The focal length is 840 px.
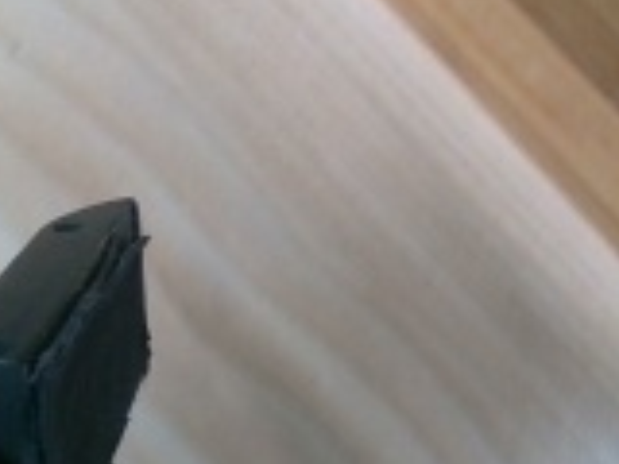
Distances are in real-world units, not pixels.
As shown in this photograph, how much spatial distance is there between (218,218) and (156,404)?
0.128 feet

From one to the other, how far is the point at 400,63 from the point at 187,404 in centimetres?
9.2

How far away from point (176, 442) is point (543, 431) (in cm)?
7.3

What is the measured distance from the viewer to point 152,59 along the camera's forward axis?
183mm

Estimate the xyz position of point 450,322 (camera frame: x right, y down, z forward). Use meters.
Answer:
(0.029, 0.019, 0.175)

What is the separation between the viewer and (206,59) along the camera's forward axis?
0.185 metres

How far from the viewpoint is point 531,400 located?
17.2 cm

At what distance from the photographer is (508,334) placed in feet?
0.578

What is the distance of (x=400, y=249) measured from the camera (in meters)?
0.178

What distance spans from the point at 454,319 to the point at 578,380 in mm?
29

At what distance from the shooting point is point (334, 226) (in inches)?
6.97

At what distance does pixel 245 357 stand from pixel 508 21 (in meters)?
0.105

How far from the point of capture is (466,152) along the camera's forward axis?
19.0cm

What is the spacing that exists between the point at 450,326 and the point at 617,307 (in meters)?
0.039

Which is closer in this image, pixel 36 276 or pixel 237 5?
pixel 36 276

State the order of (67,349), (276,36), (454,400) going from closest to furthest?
(67,349), (454,400), (276,36)

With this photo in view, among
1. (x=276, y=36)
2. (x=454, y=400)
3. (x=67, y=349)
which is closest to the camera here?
(x=67, y=349)

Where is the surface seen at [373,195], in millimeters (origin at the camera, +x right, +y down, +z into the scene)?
(14, -8, 182)

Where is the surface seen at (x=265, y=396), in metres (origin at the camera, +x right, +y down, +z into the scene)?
(-0.008, 0.031, 0.162)

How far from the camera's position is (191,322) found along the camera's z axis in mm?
164

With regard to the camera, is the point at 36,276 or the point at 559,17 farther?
the point at 559,17

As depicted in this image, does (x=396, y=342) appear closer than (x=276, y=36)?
Yes

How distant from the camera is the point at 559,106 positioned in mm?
197
